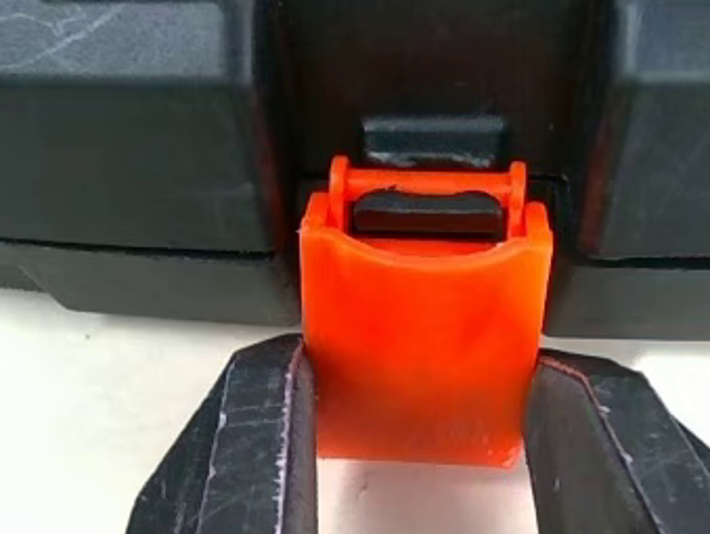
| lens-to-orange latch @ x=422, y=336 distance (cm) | 9.1 |
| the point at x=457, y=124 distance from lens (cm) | 9.2 |
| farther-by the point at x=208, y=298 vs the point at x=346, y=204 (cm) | 2.5 |
